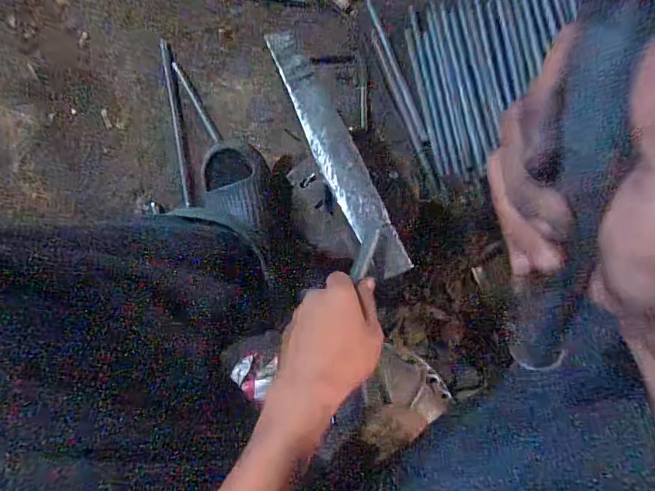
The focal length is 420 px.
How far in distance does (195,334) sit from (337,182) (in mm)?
223

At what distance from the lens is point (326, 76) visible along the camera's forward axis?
18.17 inches

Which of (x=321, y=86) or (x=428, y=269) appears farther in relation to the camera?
(x=321, y=86)

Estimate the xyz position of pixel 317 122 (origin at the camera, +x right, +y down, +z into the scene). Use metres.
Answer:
(-0.011, -0.135, 0.459)

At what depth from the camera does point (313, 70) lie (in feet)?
1.517

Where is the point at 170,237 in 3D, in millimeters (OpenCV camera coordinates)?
(-180, -9, 480)

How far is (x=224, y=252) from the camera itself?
1.672ft

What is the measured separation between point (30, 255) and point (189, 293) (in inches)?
6.02

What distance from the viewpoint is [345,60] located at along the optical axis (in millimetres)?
458

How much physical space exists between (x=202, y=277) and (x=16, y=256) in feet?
0.582

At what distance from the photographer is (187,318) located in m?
0.449

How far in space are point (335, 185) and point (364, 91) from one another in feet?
0.355

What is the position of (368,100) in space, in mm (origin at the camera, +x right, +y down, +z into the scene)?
(44, -158, 453)

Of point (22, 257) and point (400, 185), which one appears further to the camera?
point (400, 185)

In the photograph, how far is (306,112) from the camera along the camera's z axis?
461mm

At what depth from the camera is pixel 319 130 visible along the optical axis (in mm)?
457

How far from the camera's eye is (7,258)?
1.126 feet

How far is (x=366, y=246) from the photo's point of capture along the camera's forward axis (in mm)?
416

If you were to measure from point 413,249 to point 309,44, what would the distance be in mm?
253

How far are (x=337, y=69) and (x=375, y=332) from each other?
29.0cm

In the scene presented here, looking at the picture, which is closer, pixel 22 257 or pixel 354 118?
pixel 22 257
